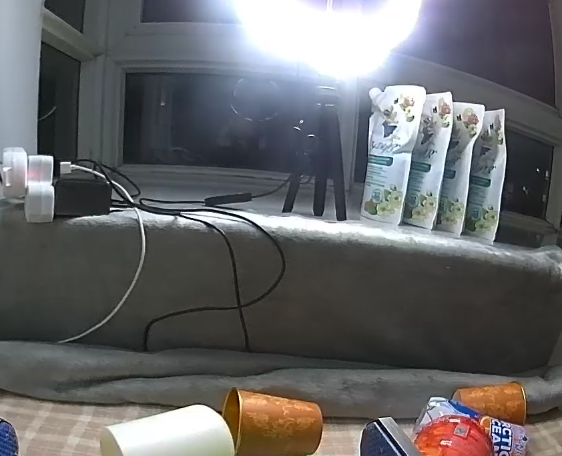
* **point (218,218) distance from point (112,132) (centimeters):** 79.2
* **point (153,139) or point (266,409) farther away:** point (153,139)
* **relative depth point (455,225) wrt point (395,313) (centimeters):** 17.9
* **distance from camera to point (112,132) (centimeters):** 105.8
* **point (218,218) observed depth (centimeters):** 42.3
* **Distance (point (153,139), point (341,212)) (centimeters):** 78.8
